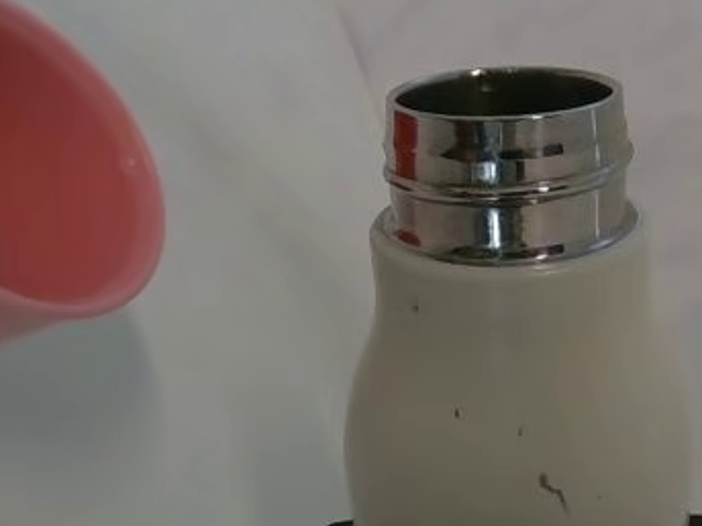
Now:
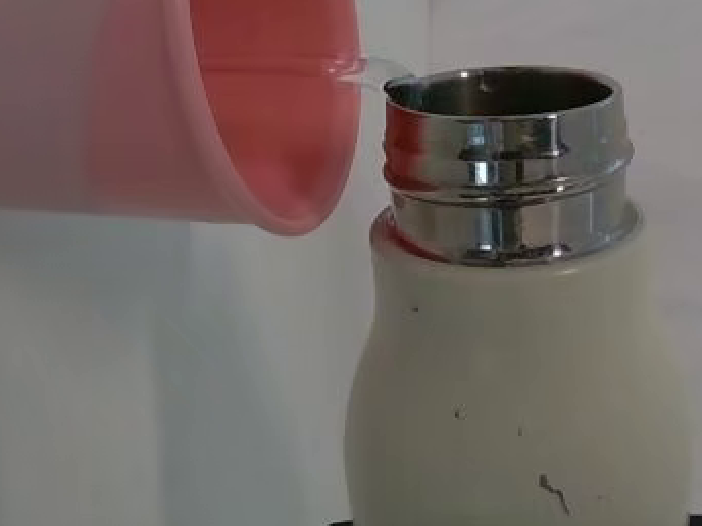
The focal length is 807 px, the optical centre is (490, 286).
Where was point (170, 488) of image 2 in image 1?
out of view
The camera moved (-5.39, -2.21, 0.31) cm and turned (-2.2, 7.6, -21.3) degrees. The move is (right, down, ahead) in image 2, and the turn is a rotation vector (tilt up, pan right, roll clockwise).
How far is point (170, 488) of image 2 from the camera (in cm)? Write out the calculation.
Same point in image 1: out of view, so can't triangulate
Depth by eye ≈ 24.1 cm
